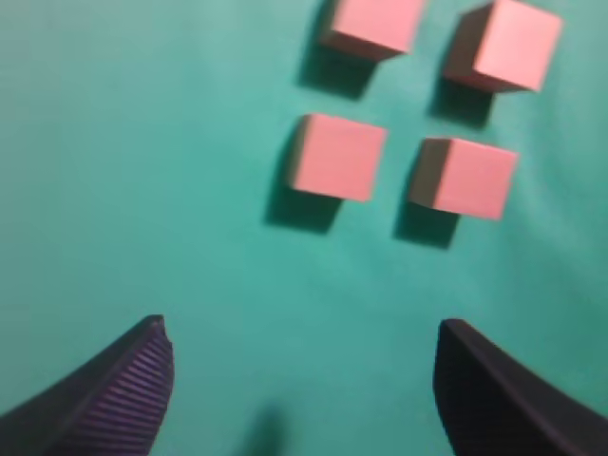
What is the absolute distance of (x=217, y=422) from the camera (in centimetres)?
21.6

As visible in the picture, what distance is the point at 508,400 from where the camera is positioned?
8.2 cm

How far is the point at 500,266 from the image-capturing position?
22.9 cm

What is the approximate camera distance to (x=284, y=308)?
21.3 cm

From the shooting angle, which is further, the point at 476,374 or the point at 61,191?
the point at 61,191

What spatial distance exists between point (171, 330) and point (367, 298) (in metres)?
0.09

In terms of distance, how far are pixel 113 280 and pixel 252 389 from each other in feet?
0.26

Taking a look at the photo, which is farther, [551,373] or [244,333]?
[551,373]

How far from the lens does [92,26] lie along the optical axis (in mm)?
183

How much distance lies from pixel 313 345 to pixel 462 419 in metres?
0.12

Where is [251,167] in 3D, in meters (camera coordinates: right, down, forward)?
(-0.024, -0.019, 0.202)

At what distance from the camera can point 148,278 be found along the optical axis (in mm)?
202

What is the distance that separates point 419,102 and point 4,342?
0.673 ft

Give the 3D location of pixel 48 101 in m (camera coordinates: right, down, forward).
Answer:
(-0.101, -0.043, 0.185)

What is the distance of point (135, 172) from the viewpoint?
0.19 metres

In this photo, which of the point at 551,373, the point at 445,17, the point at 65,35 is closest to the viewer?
the point at 65,35

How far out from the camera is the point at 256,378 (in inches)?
8.50

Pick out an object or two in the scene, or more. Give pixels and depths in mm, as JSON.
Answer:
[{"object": "green table", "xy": [142, 190], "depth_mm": 196}]
